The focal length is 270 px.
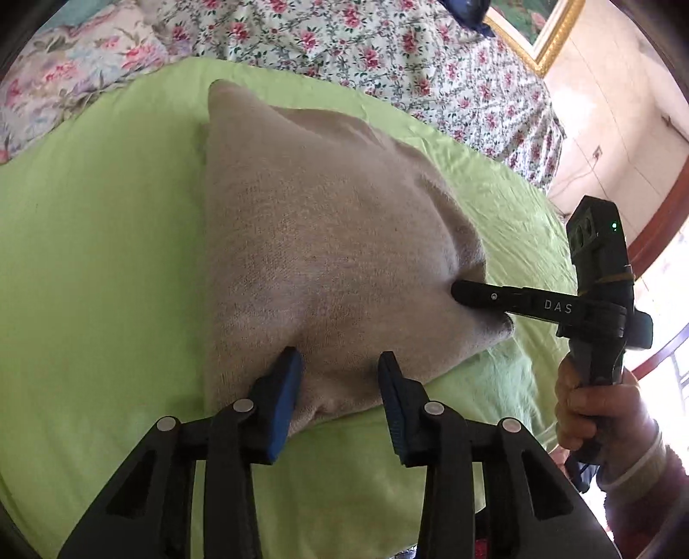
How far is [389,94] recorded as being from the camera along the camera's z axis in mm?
502

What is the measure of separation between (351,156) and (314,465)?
208mm

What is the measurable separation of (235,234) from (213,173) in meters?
0.05

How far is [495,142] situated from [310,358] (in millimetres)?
870

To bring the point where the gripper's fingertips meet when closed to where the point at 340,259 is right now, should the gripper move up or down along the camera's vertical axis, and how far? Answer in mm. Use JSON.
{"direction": "up", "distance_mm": 51}

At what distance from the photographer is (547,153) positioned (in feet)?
2.22

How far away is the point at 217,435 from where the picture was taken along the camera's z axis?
0.208ft

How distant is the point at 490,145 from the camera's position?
644 millimetres

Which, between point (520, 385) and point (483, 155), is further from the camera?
point (483, 155)

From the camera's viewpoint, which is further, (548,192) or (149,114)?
(548,192)

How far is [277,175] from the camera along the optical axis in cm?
13.2

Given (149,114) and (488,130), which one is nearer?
(149,114)

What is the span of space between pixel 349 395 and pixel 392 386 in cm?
3.8

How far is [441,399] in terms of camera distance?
0.514 ft

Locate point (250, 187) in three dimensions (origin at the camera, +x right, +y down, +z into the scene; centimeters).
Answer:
(-4.4, -5.2, 12.2)

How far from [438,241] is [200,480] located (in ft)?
0.69

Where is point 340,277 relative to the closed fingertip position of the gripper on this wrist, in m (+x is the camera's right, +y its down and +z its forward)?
(0.001, -0.042, 0.001)

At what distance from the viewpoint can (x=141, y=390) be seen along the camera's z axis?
9.8 cm

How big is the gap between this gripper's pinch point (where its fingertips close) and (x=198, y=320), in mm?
80

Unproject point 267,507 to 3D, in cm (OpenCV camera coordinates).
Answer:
(-3.4, 10.2, 9.2)

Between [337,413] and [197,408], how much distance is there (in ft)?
0.23

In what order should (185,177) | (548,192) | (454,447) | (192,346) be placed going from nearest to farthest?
(454,447)
(192,346)
(185,177)
(548,192)

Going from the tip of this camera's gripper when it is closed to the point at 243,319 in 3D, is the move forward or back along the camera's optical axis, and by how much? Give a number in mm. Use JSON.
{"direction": "back", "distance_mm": 31}

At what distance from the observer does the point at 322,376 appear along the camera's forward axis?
121 millimetres

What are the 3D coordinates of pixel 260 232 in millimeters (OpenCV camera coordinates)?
(-35, -26, 114)

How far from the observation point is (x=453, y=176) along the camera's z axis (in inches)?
18.38

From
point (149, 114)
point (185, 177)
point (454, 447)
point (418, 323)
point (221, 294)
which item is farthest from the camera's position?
point (149, 114)
